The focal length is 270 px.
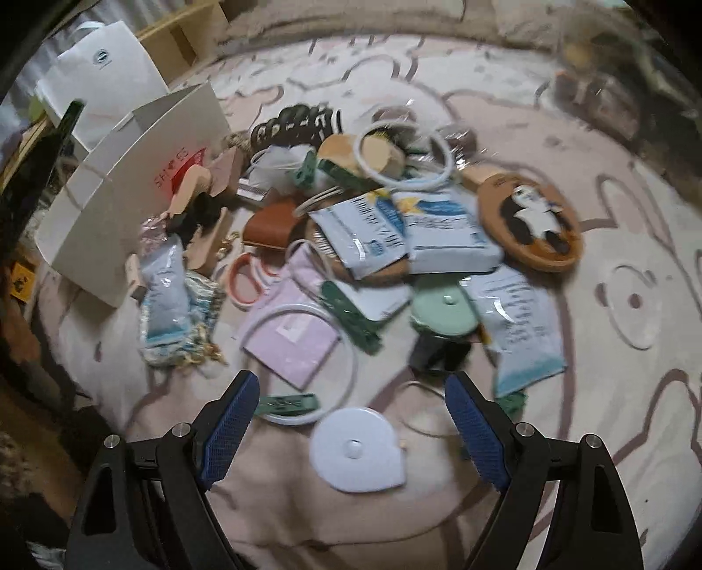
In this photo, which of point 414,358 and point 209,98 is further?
point 209,98

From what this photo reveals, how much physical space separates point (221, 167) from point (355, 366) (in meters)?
0.248

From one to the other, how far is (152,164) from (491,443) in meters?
0.379

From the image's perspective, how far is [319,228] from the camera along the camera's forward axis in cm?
19.3

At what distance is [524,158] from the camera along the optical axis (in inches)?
8.62

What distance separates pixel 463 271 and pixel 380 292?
5.6 centimetres

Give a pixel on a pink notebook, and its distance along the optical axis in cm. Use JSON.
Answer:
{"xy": [290, 347], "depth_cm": 17.6}

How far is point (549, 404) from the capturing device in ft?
0.433

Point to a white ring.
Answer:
(350, 349)

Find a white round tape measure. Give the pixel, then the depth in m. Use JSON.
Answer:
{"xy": [358, 450], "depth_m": 0.133}

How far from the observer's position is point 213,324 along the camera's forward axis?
198 millimetres

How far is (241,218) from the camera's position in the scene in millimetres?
247

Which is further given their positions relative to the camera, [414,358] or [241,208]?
[241,208]

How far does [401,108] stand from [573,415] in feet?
1.064

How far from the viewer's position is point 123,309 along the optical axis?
0.765 feet

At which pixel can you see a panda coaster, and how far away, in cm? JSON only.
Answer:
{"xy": [531, 219], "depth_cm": 16.1}

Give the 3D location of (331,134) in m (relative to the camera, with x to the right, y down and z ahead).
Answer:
(-0.022, -0.163, 0.229)

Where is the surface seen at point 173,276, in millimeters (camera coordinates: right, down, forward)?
(-159, -23, 201)

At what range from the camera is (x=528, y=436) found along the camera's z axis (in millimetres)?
64

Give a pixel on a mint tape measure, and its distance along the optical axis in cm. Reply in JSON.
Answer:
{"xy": [443, 311], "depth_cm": 16.2}

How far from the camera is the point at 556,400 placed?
0.431 feet

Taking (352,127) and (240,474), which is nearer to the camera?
(240,474)

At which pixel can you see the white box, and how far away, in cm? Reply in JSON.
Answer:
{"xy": [132, 197], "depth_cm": 21.4}
